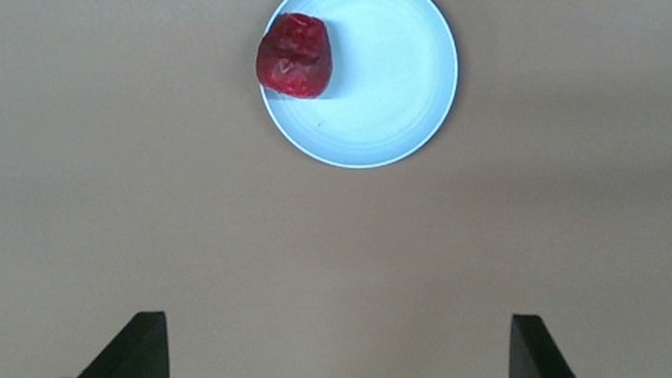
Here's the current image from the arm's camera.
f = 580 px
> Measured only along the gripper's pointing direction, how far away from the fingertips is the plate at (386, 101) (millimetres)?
Roughly 439 mm
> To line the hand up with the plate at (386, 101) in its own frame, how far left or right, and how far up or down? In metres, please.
Right: 0.021 m, then up: 0.053 m
